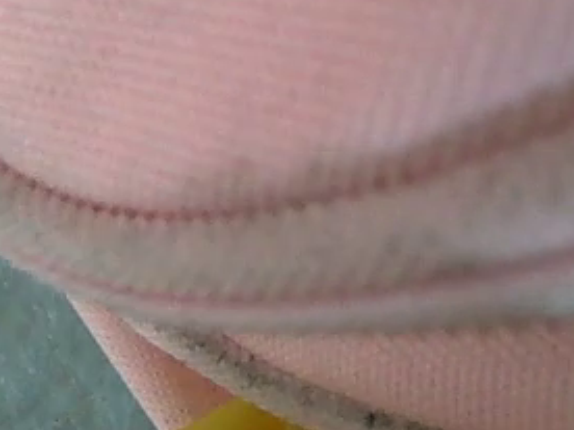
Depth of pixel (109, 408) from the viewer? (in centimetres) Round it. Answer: It's roughly 30 centimetres from the lens.
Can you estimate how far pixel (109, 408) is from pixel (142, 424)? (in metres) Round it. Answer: Around 0.02 metres.
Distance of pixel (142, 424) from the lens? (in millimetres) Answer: 289 millimetres from the camera.
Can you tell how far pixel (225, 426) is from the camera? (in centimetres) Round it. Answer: Pixel (225, 426) sits about 8 centimetres away.
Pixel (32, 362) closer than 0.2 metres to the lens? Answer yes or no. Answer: No.
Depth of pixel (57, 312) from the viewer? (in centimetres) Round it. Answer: Estimated at 32 centimetres.
